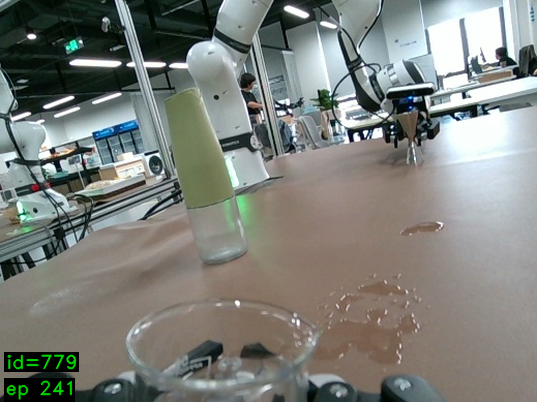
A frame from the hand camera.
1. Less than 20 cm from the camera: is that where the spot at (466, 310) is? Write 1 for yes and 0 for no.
0
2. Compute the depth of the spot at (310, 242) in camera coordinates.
55 cm.
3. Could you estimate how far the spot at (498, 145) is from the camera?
90 cm.
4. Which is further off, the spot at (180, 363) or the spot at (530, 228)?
The spot at (530, 228).
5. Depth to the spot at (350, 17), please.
98 cm.
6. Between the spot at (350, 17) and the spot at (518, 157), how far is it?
51 cm.
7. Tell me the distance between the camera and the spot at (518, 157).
74 cm.
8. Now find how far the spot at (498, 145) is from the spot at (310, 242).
60 cm.
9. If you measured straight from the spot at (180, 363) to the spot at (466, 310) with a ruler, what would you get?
23 cm.
